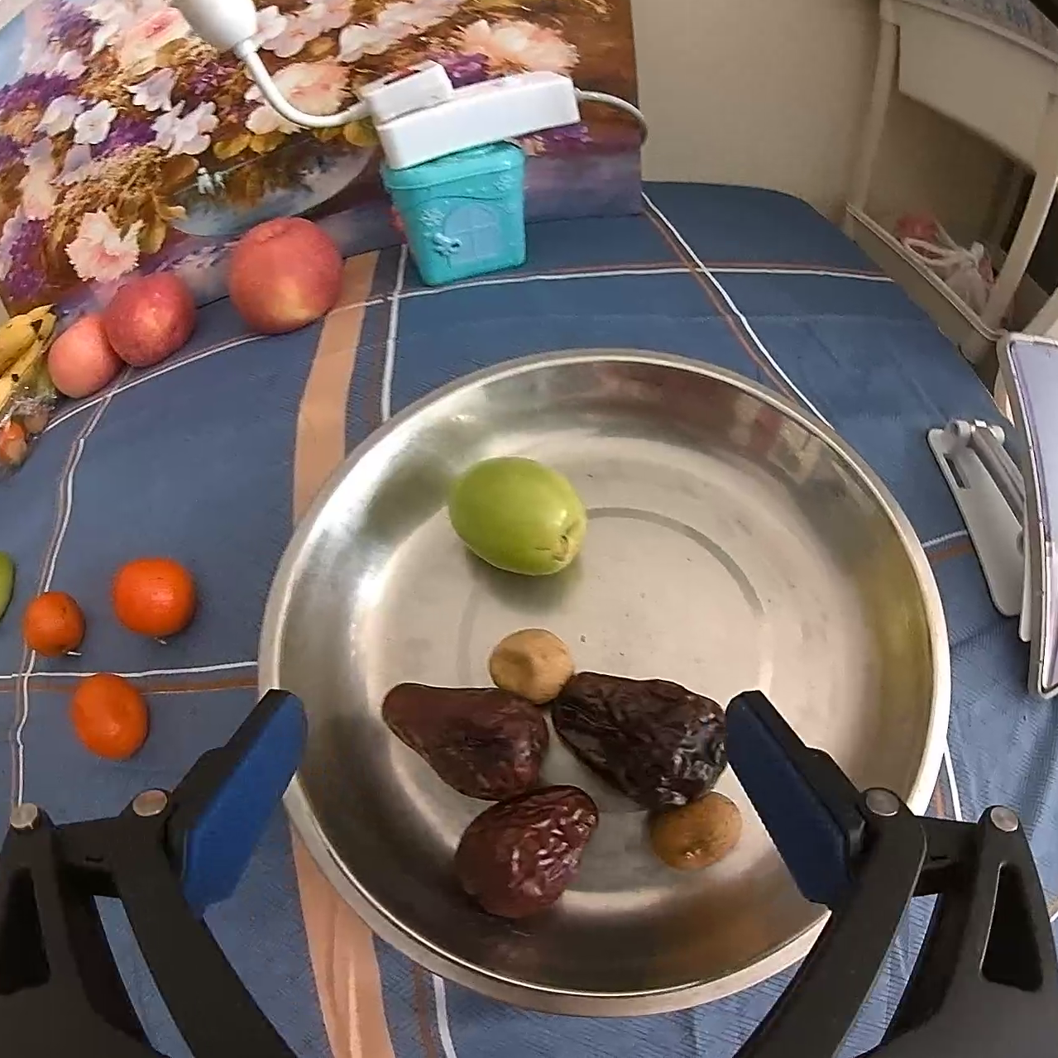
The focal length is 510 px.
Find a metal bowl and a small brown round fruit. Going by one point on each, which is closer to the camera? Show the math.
Metal bowl: pixel (745, 555), depth ≈ 18.5 cm
Small brown round fruit: pixel (529, 663), depth ≈ 15.3 cm
Depths: 15.3 < 18.5
Answer: small brown round fruit
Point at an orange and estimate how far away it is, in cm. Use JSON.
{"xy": [152, 589], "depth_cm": 17.0}
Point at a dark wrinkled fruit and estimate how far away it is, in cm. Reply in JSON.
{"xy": [520, 854], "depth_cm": 11.8}
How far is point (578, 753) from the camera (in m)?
0.145
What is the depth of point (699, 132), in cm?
32.1
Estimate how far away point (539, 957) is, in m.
0.109
